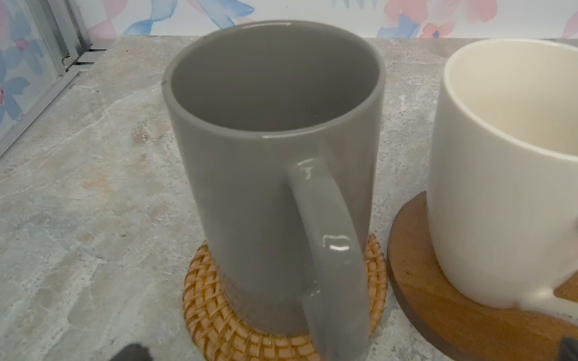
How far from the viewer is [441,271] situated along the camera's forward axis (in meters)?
0.20

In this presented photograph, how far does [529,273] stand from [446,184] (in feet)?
0.14

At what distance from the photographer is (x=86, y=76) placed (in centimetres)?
38.2

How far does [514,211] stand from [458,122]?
0.03 meters

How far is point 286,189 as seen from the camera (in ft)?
0.39

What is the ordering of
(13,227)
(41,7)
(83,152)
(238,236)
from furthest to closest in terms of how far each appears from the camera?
(41,7) > (83,152) > (13,227) > (238,236)

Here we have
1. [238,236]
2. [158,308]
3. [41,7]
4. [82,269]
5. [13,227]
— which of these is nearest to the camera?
[238,236]

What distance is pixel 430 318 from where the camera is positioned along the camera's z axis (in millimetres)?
187

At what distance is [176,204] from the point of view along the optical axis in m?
0.26

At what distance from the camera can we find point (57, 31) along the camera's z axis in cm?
44.7

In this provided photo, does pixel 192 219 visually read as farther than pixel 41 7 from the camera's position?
No

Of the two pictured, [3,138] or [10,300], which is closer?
[10,300]

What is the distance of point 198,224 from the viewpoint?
9.88 inches

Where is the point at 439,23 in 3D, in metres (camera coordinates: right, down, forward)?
(0.176, -0.171, 0.426)

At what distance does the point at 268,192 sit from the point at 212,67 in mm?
65

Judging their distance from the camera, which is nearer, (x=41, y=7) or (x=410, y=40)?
(x=410, y=40)

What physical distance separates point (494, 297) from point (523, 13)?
14.87 inches

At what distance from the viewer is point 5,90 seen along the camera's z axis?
1.355 feet

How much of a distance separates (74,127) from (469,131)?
0.990 feet

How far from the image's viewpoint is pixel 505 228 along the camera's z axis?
13.3 centimetres

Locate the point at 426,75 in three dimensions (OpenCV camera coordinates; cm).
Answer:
(12.9, -9.2, 34.8)

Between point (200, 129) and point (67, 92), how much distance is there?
301 millimetres

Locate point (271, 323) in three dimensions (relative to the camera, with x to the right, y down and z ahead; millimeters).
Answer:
(-6, 56, 182)
